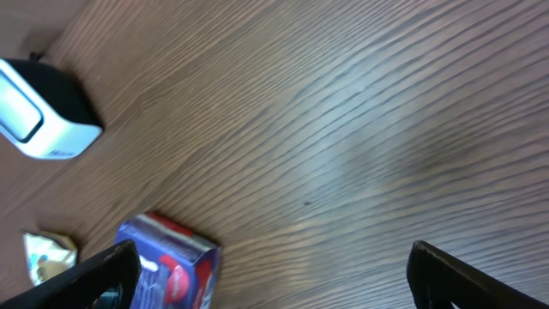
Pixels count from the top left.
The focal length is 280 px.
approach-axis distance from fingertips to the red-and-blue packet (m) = 0.152
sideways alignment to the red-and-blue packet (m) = 0.101 left
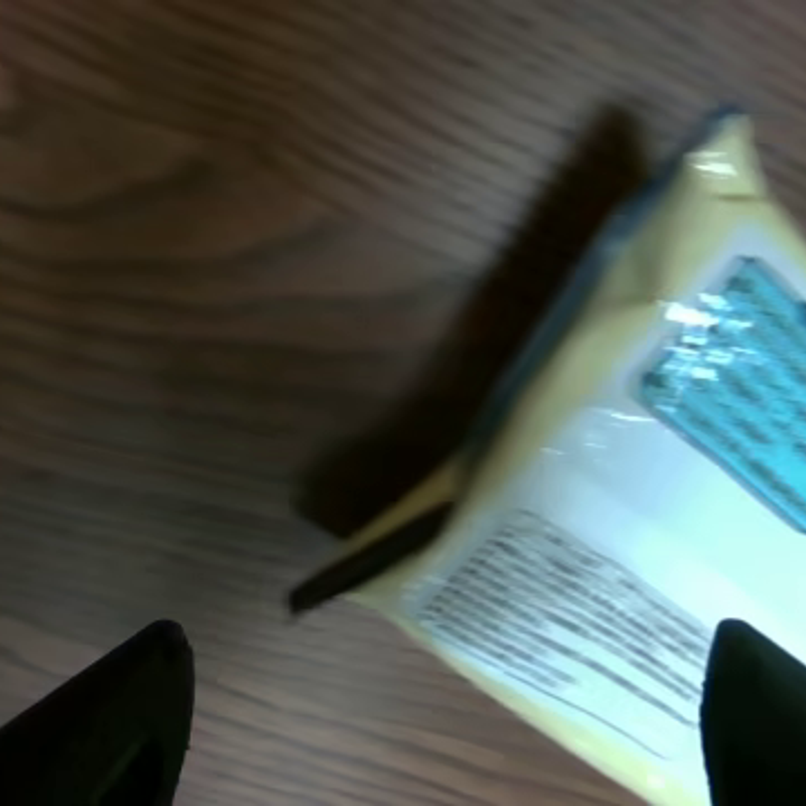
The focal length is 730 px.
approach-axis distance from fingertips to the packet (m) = 0.055
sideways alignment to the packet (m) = 0.059 right
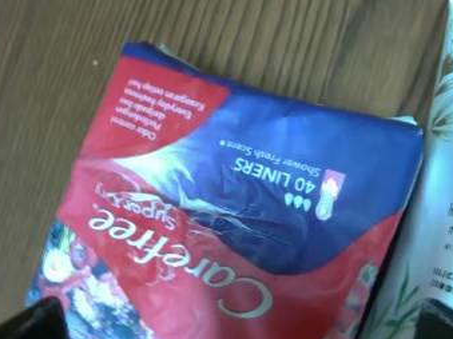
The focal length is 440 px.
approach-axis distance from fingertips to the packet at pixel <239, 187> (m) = 0.060
